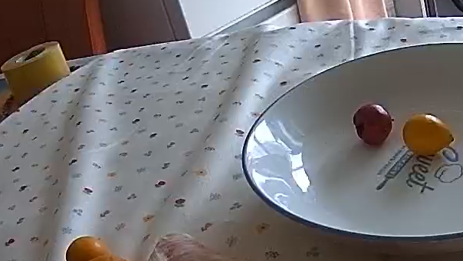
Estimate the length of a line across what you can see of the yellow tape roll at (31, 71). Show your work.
Physical size ~ 7.9 cm
Opposite edges: (8, 85), (64, 55)
Size in pixels = sqrt((64 - 8)**2 + (85 - 55)**2) = 64 px
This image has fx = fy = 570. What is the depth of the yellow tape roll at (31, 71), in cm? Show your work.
Distance from the camera = focal length * physical size / size in pixels = 570 * 7.9 / 64 = 70.4 cm
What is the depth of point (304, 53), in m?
0.548
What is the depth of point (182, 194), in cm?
37.8
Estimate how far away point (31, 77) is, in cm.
66.2
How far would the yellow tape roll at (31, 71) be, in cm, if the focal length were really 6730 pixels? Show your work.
Distance from the camera = focal length * physical size / size in pixels = 6730 * 7.9 / 64 = 830.7 cm
